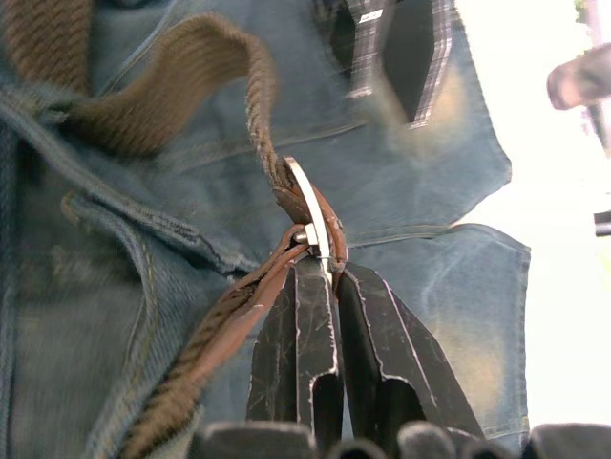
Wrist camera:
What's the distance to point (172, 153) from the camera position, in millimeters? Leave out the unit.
171
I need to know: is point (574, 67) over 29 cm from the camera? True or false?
true
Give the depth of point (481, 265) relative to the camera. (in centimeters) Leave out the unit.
35
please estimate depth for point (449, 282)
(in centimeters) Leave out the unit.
32
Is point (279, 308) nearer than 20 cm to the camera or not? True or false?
true
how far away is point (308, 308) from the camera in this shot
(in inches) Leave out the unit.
3
